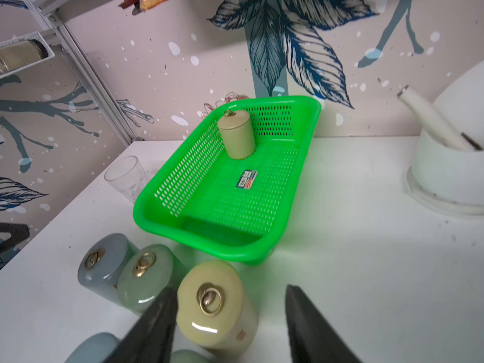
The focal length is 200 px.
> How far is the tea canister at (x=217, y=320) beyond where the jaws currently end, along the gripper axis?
5.8 cm.
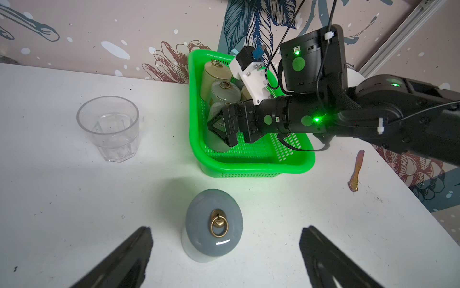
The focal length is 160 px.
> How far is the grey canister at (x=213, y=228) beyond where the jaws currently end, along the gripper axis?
7.0 cm.
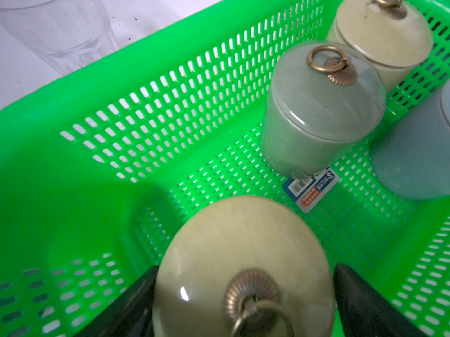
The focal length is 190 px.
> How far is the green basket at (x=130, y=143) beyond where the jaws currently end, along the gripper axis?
7.2 cm.
